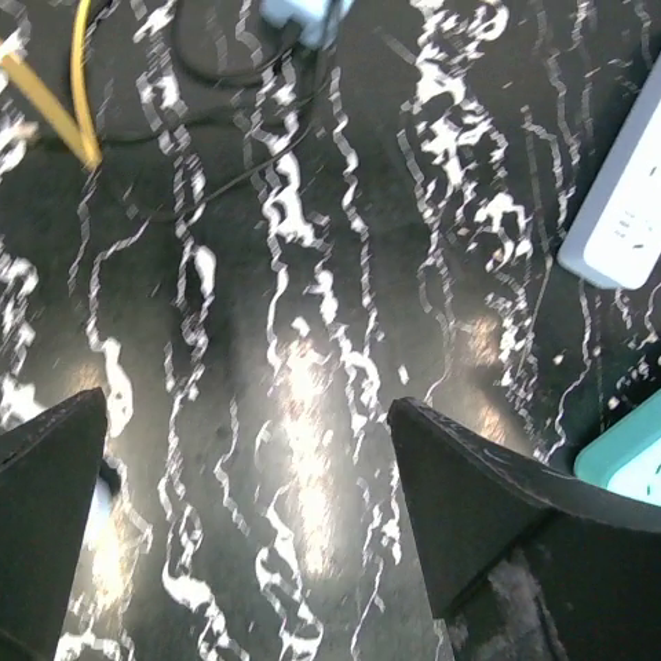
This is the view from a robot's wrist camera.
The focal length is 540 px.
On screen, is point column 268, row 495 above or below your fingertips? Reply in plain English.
Point column 268, row 495 appears below the fingertips in the shot.

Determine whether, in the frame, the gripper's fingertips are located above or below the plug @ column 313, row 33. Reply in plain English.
The gripper's fingertips appear below the plug @ column 313, row 33 in the frame.

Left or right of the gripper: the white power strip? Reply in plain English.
From what I can see, right.

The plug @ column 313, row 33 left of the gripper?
no

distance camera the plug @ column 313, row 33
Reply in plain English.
29.2 cm or so.

